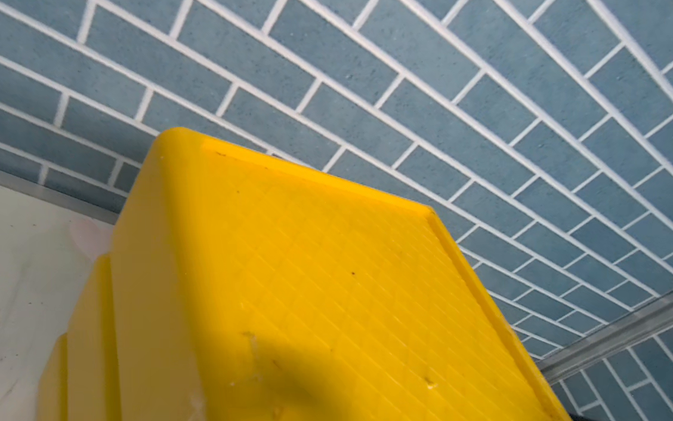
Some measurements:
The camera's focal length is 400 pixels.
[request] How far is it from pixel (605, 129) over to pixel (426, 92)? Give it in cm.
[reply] 21.0
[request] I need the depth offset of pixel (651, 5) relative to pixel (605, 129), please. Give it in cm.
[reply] -8.5
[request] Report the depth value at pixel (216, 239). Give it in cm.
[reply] 12.7
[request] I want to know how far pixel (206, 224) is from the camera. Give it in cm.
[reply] 12.9
